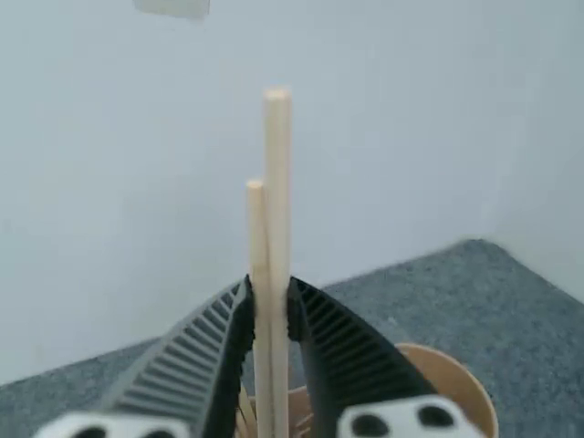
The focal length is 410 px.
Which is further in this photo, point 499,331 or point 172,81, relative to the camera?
point 499,331

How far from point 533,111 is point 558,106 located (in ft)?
0.112

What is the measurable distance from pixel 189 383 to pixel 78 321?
377 mm

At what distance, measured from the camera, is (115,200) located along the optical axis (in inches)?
14.28

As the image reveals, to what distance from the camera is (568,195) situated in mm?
578

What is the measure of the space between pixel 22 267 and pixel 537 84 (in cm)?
65.7

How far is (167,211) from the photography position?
0.393 metres

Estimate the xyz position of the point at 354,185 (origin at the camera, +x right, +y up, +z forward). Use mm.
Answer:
(79, 42, 504)

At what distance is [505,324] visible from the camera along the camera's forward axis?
53.7cm

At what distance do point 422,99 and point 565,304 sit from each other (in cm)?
36.3

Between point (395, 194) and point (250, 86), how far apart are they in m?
0.267

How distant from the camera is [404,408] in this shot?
75 mm

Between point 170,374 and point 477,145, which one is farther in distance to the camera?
point 477,145

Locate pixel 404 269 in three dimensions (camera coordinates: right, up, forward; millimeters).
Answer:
(172, -75, 618)

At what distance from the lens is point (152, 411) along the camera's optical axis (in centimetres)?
7.8

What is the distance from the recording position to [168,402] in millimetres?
80

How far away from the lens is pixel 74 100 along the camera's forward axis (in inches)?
12.11

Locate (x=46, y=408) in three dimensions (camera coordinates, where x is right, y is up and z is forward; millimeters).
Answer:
(-226, -175, 382)

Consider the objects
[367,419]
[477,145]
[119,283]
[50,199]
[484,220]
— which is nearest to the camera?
[367,419]

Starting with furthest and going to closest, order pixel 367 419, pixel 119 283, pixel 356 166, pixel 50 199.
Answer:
pixel 356 166
pixel 119 283
pixel 50 199
pixel 367 419

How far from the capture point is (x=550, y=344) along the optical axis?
1.679 feet

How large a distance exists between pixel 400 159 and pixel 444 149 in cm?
8.0
